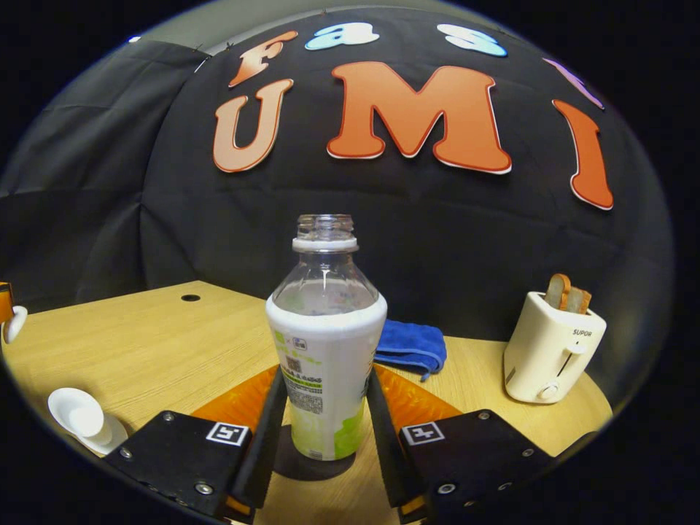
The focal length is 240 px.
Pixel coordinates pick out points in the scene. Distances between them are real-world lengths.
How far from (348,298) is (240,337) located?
0.340 m

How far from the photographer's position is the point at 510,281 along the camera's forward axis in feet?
1.157

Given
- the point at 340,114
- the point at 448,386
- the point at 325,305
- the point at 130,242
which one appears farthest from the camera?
the point at 130,242

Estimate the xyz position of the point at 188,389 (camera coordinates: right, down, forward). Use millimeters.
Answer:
(-192, 177, 197)

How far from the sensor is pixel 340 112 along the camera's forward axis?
382mm

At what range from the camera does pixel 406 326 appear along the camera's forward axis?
41.5 cm

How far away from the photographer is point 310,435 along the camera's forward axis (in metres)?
0.112

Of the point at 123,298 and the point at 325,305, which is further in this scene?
the point at 123,298

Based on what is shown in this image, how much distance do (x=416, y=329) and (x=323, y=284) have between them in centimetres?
35.8

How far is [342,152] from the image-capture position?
397 mm

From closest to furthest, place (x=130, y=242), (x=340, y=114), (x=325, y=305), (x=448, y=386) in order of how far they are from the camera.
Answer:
(x=325, y=305), (x=448, y=386), (x=340, y=114), (x=130, y=242)

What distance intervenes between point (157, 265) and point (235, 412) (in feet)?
2.726

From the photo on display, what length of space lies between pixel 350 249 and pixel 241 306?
467mm

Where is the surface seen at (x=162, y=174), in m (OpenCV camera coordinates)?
(-0.649, -0.368, 0.582)

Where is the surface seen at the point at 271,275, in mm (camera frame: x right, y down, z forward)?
(-180, 35, 521)

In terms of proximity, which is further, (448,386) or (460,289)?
(460,289)

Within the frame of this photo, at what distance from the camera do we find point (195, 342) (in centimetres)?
30.6

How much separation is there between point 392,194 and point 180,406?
47.1 cm

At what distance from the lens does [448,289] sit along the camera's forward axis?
39.9 cm

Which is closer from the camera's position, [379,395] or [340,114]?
[379,395]

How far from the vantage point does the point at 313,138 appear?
0.413 meters

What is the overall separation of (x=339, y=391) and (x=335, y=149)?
0.437m

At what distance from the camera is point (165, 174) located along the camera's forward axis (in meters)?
0.578
